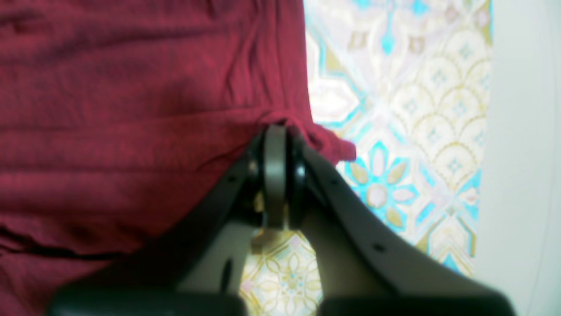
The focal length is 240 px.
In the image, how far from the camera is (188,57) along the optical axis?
13.4cm

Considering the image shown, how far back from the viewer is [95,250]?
12.9 cm

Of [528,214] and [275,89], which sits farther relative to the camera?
[528,214]

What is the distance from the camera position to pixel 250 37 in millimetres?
139

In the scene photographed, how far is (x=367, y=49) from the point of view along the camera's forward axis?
164 mm

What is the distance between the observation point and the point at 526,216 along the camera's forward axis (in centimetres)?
19.3

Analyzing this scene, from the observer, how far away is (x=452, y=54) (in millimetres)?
173

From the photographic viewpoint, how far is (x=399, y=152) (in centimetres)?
17.3

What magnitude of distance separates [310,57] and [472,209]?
169 millimetres

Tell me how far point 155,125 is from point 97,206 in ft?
0.176

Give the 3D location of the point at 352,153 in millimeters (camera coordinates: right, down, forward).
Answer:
(49, -3, 166)

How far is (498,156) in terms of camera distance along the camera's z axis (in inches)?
7.26

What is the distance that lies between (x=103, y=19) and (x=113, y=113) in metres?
0.048

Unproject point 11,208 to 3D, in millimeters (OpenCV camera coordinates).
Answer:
(-140, 26, 123)

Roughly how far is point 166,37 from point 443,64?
18.5 cm

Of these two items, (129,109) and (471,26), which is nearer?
(129,109)

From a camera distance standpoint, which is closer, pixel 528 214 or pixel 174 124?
pixel 174 124
